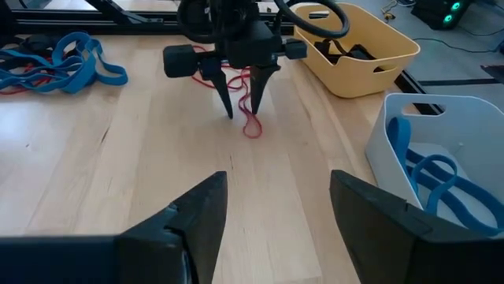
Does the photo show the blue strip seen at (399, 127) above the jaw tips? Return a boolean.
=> true
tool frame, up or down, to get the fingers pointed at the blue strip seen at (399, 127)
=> down
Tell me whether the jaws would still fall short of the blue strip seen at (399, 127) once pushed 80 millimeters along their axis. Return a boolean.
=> true
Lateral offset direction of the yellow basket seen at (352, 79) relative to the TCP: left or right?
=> right
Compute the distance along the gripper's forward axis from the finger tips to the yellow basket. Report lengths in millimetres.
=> 303
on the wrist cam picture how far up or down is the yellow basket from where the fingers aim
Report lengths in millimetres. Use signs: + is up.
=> +7
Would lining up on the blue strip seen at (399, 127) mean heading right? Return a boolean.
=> true
